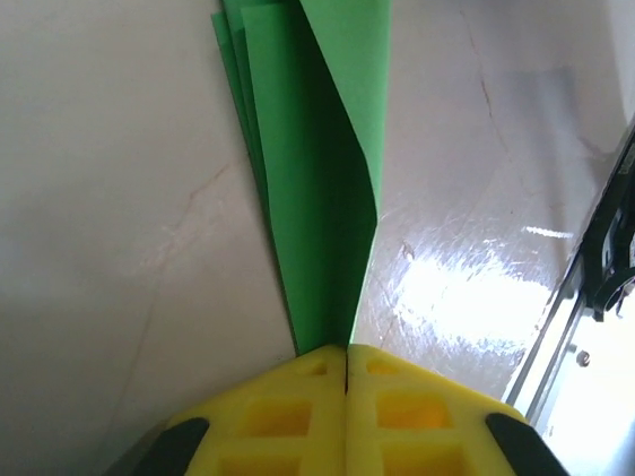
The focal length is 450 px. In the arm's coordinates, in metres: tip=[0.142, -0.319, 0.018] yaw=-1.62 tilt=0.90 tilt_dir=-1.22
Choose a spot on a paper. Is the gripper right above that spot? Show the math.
Paper: at (315, 161)
Where the gripper would land: (328, 361)
Error right in the picture: about -0.007 m
Error up in the picture: about 0.044 m
Picture right, in the arm's axes = (cos(yaw), sin(yaw)) = (cos(-1.62), sin(-1.62)) = (-0.049, -0.999)
Picture up, in the arm's axes = (-sin(yaw), cos(yaw)) = (0.999, -0.049)
Move = error right * picture right + error up * picture up = -0.007 * (-0.049, -0.999) + 0.044 * (0.999, -0.049) = (0.044, 0.005) m
Goal = tip + move = (0.142, -0.319) + (0.044, 0.005) = (0.186, -0.314) m
Length of the move = sqrt(0.044^2 + 0.005^2) = 0.044 m
Lined up (within 0.02 m)? 0.044 >= 0.02, so no
